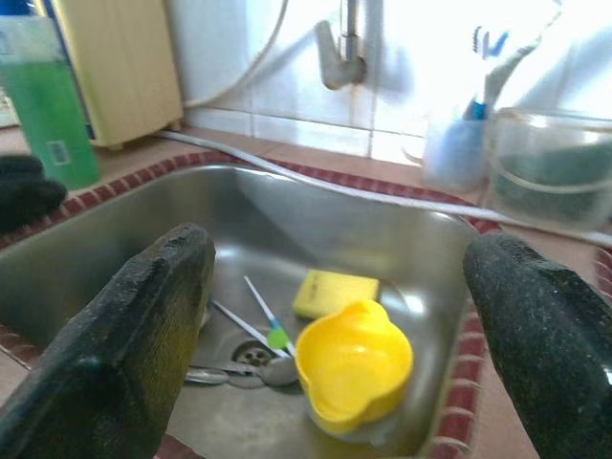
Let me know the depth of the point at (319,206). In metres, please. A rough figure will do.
roughly 0.46 metres
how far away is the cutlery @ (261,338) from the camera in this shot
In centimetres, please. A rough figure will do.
roughly 43 centimetres
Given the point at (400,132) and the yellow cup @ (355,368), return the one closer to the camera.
the yellow cup @ (355,368)
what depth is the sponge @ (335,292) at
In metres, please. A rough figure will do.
roughly 0.46 metres
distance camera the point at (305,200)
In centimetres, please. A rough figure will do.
roughly 47 centimetres
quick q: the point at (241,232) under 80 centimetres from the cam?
yes
